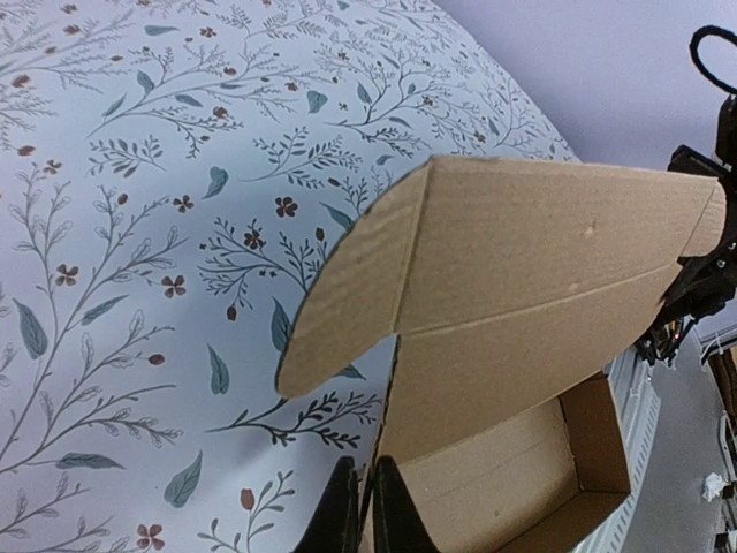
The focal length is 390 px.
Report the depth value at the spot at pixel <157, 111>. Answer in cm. 23.8 centimeters
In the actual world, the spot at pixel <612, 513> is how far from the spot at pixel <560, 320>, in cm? 18.7 centimeters
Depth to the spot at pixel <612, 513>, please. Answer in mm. 196 millimeters
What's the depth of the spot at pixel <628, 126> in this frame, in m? 0.547 meters
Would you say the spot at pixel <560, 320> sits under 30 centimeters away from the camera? yes
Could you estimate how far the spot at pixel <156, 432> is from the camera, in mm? 163 millimeters
